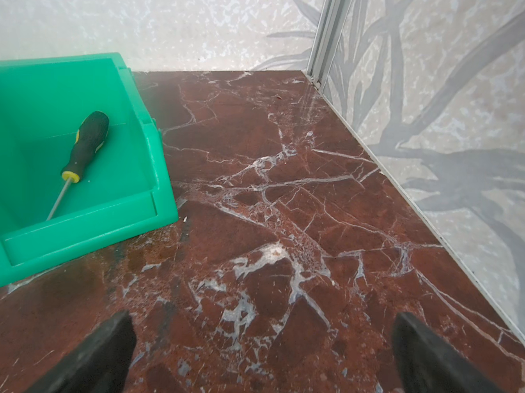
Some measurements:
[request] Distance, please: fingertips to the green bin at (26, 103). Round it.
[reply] Approx. 30 cm.
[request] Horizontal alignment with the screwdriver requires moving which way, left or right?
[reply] Left.
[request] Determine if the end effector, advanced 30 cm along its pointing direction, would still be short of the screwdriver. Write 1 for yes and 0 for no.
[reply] 0
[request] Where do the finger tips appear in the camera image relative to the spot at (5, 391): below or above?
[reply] Above.
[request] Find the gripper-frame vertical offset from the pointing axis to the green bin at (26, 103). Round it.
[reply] Up: 3 cm.
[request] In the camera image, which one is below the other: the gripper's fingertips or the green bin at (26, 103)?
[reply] The gripper's fingertips.
